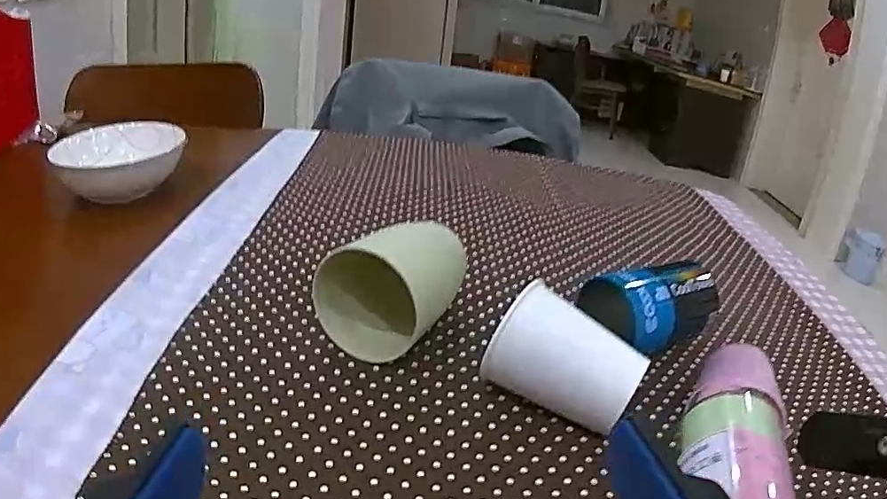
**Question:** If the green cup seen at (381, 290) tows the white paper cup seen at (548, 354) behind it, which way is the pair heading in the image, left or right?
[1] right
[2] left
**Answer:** [2] left

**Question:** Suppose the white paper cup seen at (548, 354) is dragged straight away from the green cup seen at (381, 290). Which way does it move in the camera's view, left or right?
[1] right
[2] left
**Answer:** [1] right

